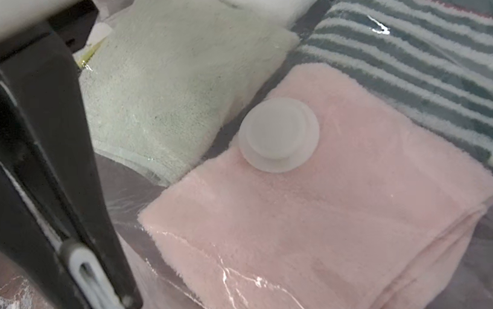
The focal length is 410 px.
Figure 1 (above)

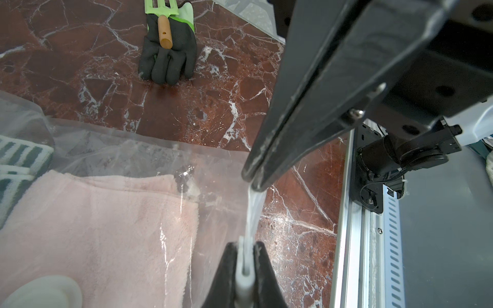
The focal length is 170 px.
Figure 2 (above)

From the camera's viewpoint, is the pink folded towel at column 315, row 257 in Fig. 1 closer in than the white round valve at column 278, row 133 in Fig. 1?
Yes
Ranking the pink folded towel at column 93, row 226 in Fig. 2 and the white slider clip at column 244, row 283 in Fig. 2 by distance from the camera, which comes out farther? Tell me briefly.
The more distant is the pink folded towel.
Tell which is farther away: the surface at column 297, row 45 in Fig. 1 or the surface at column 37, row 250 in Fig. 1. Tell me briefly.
Looks like the surface at column 297, row 45 in Fig. 1.
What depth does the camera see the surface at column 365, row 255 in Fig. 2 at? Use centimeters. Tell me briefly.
Looks like 30.0 cm.
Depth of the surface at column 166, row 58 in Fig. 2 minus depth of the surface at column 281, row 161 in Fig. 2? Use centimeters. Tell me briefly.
25.5 cm more distance.
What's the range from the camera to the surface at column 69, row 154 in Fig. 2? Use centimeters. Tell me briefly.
About 23.2 cm.
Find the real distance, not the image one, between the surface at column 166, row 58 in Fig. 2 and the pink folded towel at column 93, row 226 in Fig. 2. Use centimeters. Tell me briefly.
Looks like 28.3 cm.
